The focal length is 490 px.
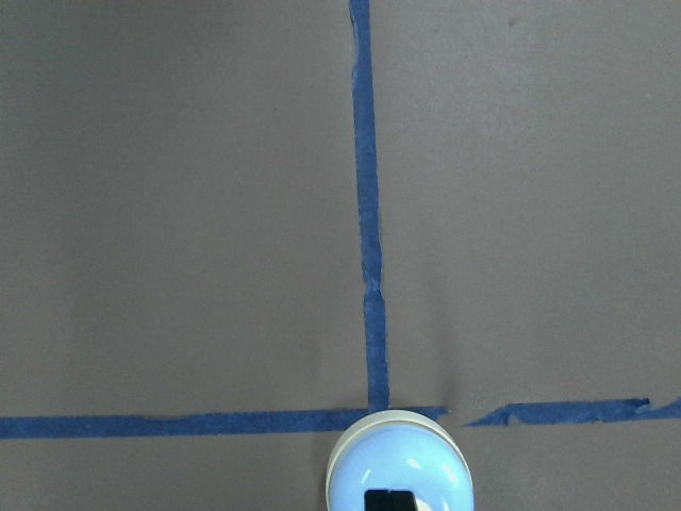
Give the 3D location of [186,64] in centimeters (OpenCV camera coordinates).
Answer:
(-7.5, -9.2, 23.9)

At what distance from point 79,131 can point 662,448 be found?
311 mm

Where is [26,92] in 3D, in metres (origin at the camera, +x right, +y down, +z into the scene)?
(-0.154, -0.079, 0.239)

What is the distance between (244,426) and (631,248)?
7.82 inches

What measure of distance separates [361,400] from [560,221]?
125mm

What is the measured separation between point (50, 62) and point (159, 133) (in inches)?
2.58

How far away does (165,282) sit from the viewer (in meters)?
0.232

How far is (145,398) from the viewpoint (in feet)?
0.746

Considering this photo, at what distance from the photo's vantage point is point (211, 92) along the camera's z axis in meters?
0.238

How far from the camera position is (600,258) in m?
0.231

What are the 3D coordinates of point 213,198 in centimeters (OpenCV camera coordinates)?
(-6.1, -2.6, 23.4)

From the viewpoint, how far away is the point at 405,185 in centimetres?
23.4

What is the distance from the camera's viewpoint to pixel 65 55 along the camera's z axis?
0.240 meters

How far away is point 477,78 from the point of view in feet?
0.780

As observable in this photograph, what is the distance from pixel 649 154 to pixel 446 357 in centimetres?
13.7

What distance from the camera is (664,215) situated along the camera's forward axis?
0.232 metres

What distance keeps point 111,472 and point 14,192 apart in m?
0.140

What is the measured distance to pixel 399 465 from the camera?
196 mm
